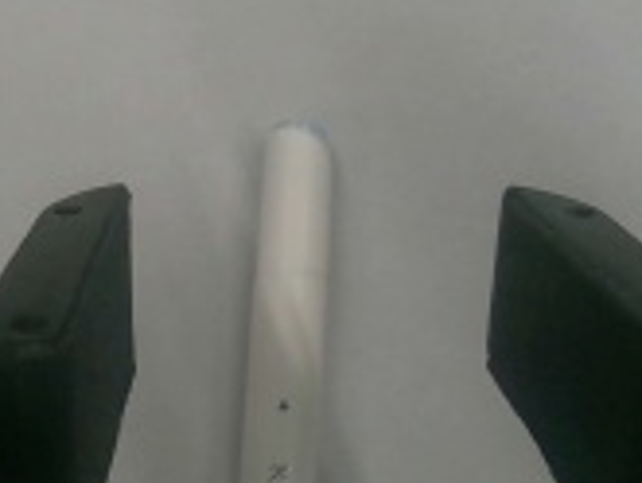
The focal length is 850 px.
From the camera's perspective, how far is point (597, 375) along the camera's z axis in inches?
3.13

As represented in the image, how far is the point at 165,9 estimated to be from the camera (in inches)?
6.53

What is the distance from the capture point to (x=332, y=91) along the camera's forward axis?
16.8cm

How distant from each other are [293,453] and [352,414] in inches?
0.65

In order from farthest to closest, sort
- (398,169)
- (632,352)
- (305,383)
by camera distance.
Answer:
(398,169)
(305,383)
(632,352)

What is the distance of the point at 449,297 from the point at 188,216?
51mm

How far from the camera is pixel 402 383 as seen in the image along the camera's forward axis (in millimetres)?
158

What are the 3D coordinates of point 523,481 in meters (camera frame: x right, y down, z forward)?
(0.035, 0.042, 0.158)

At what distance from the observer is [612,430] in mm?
78

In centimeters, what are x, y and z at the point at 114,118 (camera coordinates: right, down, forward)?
(-4.0, -2.4, 15.9)

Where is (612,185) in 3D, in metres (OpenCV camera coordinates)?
(0.056, -0.011, 0.173)

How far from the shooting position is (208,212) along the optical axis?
159 millimetres

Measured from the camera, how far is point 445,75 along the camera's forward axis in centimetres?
17.3

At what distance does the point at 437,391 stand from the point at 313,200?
0.04 metres

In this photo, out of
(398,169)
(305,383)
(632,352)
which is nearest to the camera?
(632,352)

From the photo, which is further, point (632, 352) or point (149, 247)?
point (149, 247)

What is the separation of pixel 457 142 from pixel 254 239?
0.147 feet

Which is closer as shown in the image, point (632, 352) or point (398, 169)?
point (632, 352)

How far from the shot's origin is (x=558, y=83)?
17.6 centimetres

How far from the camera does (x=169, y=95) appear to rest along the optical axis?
162 mm

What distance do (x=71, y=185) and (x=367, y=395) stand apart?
67 millimetres

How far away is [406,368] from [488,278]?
0.02m
